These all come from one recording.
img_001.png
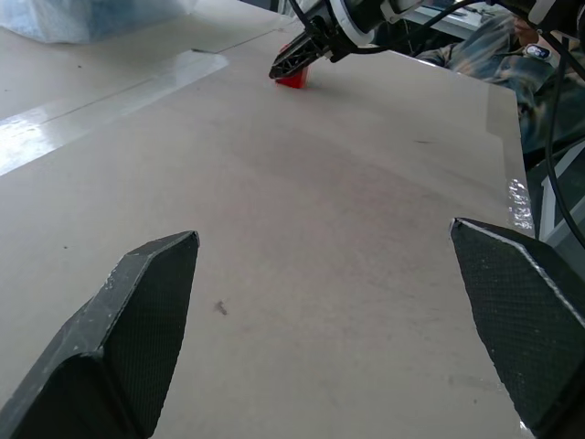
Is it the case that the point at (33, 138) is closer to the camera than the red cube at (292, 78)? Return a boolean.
True

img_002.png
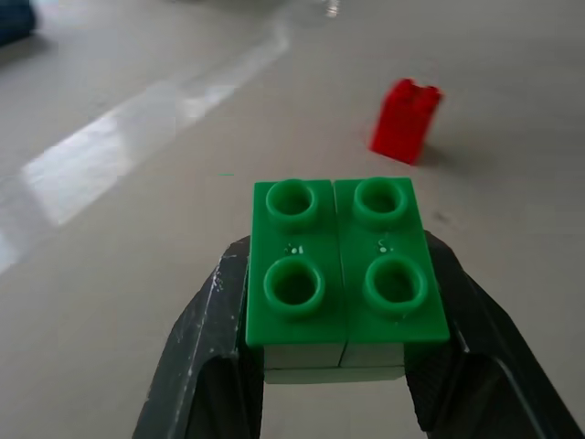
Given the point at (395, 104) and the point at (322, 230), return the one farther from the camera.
point at (395, 104)

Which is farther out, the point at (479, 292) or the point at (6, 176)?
point at (6, 176)

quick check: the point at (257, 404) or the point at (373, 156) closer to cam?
point at (257, 404)

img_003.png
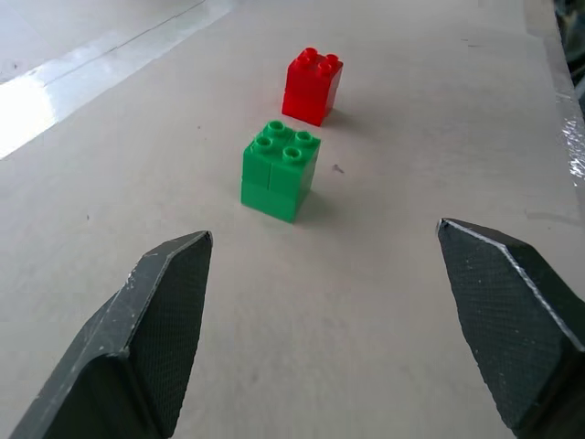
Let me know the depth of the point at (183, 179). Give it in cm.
21.0

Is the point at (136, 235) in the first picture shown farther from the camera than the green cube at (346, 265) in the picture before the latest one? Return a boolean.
True

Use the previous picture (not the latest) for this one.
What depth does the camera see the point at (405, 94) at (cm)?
20.7

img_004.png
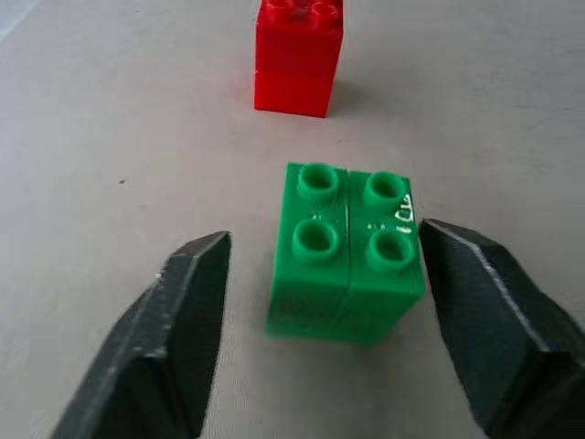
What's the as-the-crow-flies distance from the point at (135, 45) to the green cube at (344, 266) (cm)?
15.7

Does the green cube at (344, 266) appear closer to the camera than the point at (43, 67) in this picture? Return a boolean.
True

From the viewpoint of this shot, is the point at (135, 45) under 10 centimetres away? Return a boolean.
False

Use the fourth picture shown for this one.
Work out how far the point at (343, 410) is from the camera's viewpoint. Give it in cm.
9.1

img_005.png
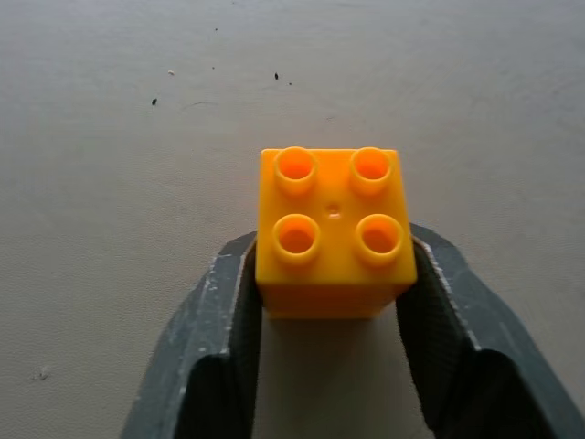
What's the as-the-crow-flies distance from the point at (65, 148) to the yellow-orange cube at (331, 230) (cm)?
10.9

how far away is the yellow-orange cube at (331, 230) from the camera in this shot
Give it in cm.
7.9

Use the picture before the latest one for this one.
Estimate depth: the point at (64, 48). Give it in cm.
16.5

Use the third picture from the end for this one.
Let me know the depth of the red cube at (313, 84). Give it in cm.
23.6

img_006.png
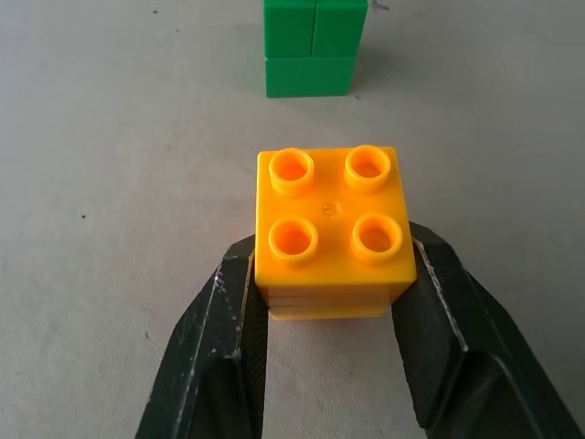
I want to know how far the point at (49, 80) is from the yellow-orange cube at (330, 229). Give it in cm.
13.8

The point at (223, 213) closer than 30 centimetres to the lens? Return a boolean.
True

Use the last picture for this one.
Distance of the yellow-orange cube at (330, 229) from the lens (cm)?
7.6

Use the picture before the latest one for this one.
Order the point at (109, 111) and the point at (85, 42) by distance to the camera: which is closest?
point at (109, 111)

